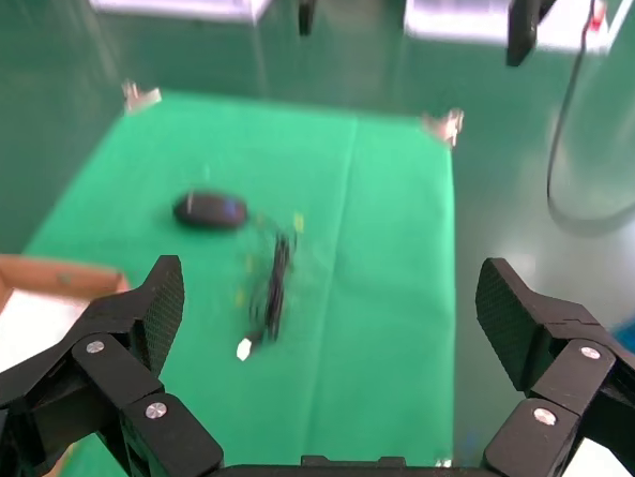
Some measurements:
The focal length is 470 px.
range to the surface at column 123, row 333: 112 mm
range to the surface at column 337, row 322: 565 mm
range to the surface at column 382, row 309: 577 mm
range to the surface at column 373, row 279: 605 mm
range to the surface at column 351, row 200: 694 mm
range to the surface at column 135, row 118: 812 mm
